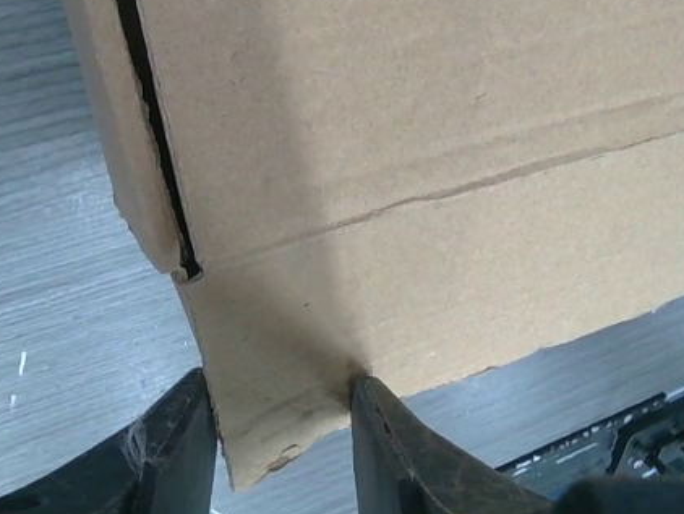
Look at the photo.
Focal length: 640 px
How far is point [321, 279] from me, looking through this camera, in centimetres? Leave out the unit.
12.9
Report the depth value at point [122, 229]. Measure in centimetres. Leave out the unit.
20.7
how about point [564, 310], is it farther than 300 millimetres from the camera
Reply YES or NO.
NO
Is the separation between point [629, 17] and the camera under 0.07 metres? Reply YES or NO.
NO
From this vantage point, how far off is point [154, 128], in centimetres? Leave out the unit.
10.7
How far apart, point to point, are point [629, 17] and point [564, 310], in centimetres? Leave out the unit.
6.8
